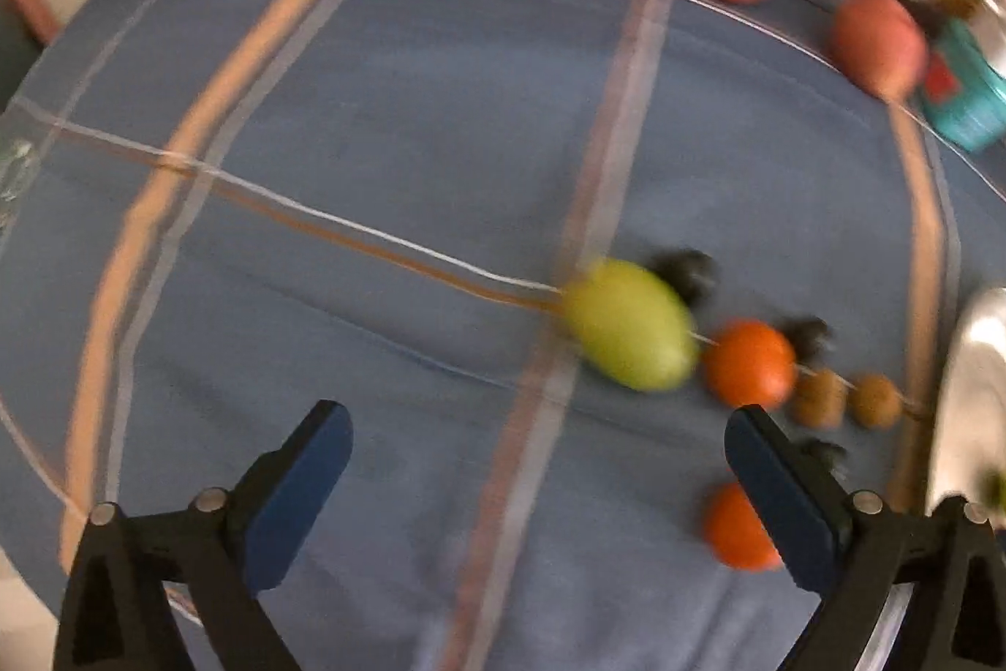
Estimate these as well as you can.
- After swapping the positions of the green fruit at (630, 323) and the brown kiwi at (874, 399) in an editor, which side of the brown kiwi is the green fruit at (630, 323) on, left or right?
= right
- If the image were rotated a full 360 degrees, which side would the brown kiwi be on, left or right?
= right
